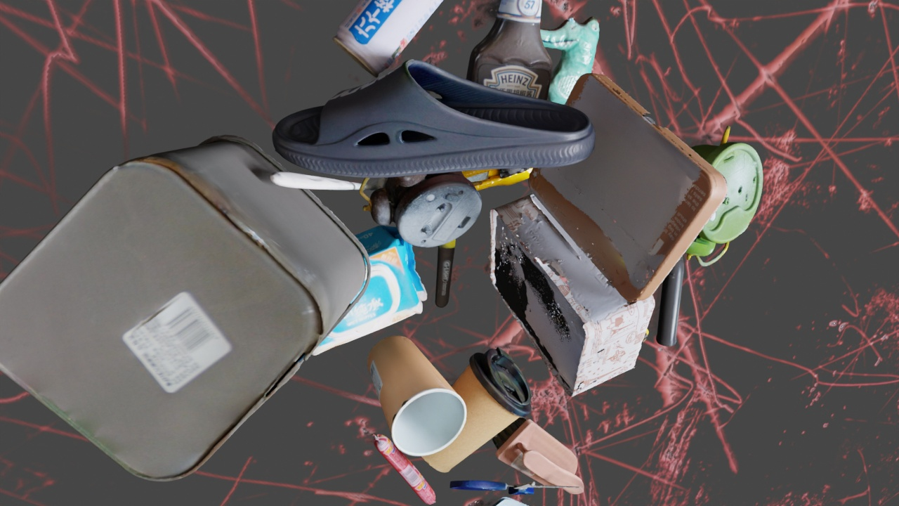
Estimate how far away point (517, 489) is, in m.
0.813
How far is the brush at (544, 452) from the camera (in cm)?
84.2
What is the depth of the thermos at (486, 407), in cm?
75.3
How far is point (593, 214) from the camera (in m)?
0.554
